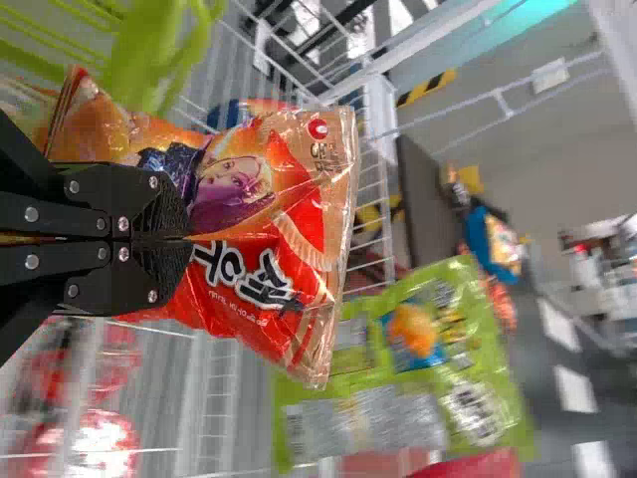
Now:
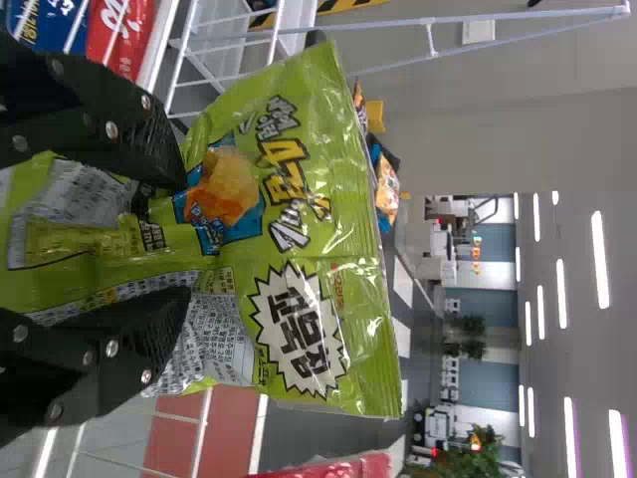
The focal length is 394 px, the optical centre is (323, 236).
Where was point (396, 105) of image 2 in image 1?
[488, 165]
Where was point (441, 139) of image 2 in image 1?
[544, 182]
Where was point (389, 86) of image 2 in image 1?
[477, 151]
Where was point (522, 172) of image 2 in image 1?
out of view
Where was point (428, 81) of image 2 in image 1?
[512, 136]
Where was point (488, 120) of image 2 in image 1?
[586, 153]
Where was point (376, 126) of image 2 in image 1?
[476, 189]
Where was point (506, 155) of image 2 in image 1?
[621, 177]
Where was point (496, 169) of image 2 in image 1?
[616, 192]
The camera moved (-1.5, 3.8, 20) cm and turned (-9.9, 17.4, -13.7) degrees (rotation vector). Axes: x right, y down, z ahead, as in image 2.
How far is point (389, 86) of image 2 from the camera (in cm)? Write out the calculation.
Match in image 1: (477, 151)
Lens distortion: small
Without the rotation = (477, 151) rotated by (9.9, -17.4, 13.7) degrees = (378, 111)
Parallax in y = 111 - 86 = 25 px
Pixels from centre = 111 - 236 = -125 px
Depth = (focal length * move down - pixels from centre * move ahead) / parallax = (394 * 3.8 - (-125) * 20) / 25 = (1497.2 - (-2500)) / 25 = 3997.2 / 25 = 159.9 cm
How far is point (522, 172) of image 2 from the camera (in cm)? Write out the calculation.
Match in image 1: out of view, so can't triangulate
Estimated depth: about 182.3 cm
